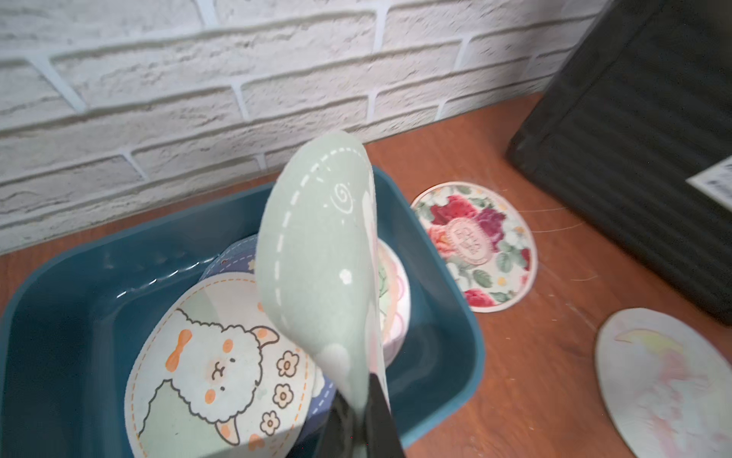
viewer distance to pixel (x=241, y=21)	235 millimetres
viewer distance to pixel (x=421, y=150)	424 millimetres
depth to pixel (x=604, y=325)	319 millimetres
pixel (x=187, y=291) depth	275 millimetres
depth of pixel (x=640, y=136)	275 millimetres
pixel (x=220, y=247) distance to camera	314 millimetres
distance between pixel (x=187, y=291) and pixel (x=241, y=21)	255 millimetres
